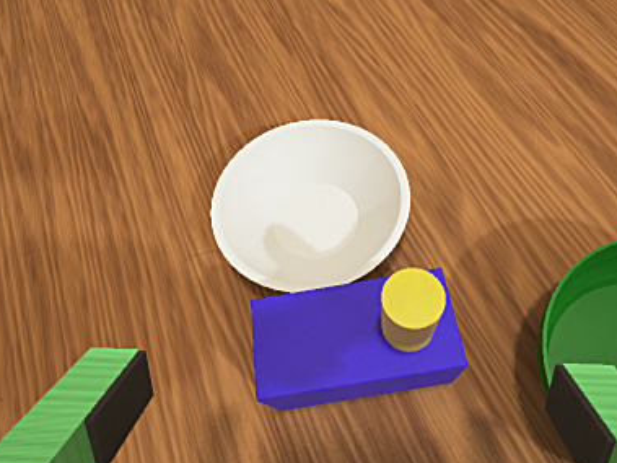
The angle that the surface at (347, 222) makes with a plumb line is 89°.
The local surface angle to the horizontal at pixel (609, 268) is 66°.
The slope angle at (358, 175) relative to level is 43°.
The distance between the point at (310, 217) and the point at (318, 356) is 8.9 cm.
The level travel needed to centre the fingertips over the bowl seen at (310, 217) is 9.8 cm.
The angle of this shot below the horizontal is 61°.
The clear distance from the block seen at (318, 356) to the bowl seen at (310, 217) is 0.5 cm.
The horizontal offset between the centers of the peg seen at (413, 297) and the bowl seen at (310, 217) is 8.0 cm.
